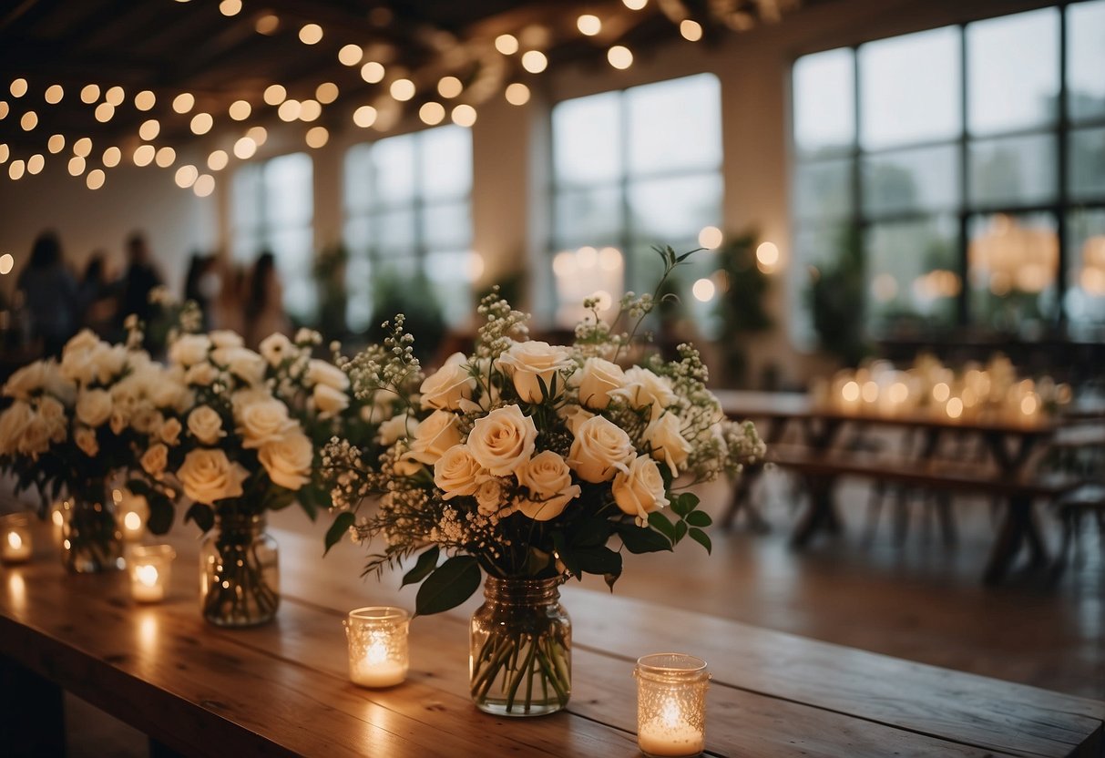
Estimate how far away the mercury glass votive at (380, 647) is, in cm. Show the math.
Opposite edges: (376, 606), (376, 688)
Physical span: about 13.5 cm
Span in pixels = 688 - 606 = 82 px
Focal length: about 1020 px
Distance = focal length * physical span / span in pixels = 1020 * 13.5 / 82 = 167.9 cm
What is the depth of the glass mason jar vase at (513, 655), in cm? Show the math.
Opposite edges: (519, 579), (519, 717)
Physical span: about 20.8 cm
Span in pixels = 717 - 579 = 138 px
Distance = focal length * physical span / span in pixels = 1020 * 20.8 / 138 = 153.7 cm
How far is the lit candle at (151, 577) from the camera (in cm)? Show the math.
Opposite edges: (151, 545), (151, 603)
Physical span: about 12.4 cm
Span in pixels = 603 - 545 = 58 px
Distance = focal length * physical span / span in pixels = 1020 * 12.4 / 58 = 218.1 cm
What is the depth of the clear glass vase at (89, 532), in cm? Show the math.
Opposite edges: (90, 480), (95, 573)
Physical span: about 22.8 cm
Span in pixels = sqrt((95 - 90)^2 + (573 - 480)^2) = 93 px
Distance = focal length * physical span / span in pixels = 1020 * 22.8 / 93 = 250.1 cm
